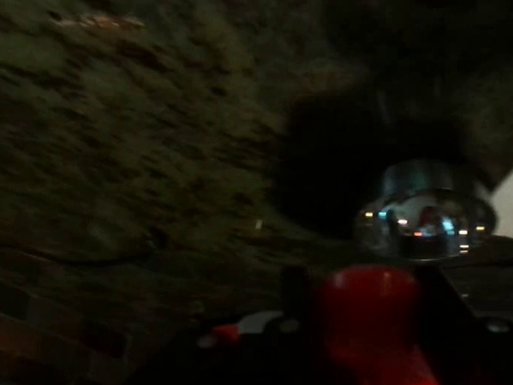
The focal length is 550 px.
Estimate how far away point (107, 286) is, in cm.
81.4
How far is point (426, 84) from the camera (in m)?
0.41
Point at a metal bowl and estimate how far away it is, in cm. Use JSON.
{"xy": [424, 221], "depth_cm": 49.9}
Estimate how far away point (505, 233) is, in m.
0.58
